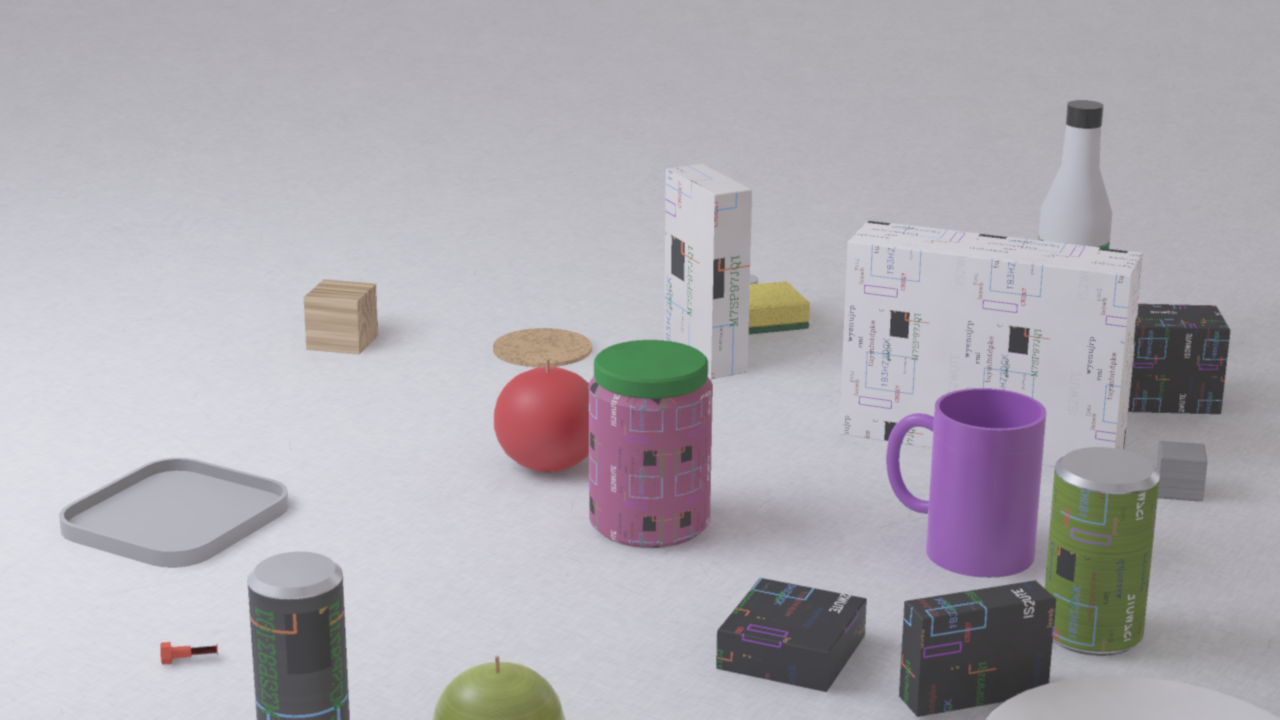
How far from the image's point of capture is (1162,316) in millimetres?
1771

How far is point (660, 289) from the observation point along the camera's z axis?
2052mm

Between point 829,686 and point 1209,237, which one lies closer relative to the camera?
point 829,686

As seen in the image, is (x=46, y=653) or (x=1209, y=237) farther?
(x=1209, y=237)

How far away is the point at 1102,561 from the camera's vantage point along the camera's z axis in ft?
4.473

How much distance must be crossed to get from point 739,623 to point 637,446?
18.2 cm

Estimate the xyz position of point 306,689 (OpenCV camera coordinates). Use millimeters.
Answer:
(-186, 184, 1203)

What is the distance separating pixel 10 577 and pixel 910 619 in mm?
624

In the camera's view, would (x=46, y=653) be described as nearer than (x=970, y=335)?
Yes

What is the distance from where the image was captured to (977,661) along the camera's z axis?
4.324 feet

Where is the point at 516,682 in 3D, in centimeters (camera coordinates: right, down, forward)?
(-7.0, 18.2, 121.8)

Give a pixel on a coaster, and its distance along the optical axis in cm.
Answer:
[542, 347], 189.5 cm

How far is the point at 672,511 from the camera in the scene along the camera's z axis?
152.0 centimetres

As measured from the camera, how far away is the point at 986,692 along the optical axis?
1.329 meters

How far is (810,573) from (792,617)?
4.91 inches

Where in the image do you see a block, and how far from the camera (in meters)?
[1182,470], 1.606 meters

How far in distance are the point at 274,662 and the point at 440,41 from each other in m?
1.930

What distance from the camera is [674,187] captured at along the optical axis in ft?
6.037

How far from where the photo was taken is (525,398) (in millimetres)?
1619
